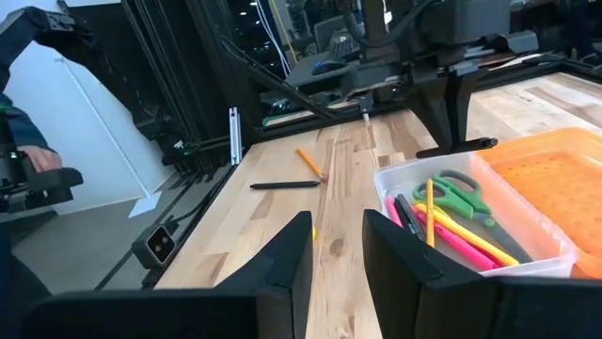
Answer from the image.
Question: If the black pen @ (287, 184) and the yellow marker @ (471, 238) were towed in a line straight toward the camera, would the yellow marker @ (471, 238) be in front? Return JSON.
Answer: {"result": "yes"}

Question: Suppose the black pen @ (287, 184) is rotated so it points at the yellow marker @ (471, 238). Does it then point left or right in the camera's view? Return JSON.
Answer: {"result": "right"}

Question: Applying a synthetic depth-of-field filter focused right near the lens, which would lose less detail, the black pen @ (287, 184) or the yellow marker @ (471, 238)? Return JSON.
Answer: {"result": "the yellow marker"}

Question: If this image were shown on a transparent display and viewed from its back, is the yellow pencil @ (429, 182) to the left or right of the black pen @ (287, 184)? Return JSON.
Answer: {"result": "left"}

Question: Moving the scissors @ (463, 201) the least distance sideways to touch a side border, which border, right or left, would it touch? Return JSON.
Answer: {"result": "right"}

